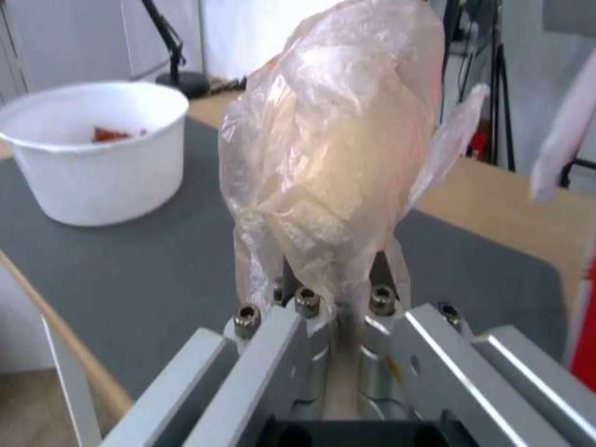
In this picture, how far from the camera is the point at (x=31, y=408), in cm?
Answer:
102.9 cm
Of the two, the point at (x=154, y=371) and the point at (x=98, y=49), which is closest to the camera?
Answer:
the point at (x=154, y=371)
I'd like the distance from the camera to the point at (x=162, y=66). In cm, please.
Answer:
108.5 cm
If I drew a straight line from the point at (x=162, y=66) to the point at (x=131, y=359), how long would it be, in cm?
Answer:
102.6 cm
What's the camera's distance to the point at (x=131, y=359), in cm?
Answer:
28.0 cm
